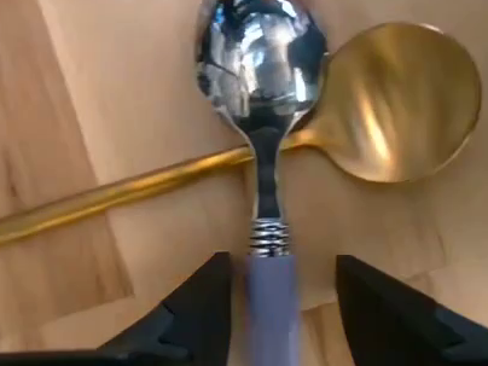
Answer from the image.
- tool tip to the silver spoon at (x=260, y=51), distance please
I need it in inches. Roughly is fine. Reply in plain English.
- The gap is 2 in.
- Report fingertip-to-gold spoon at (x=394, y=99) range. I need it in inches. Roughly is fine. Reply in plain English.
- Close to 2 in.
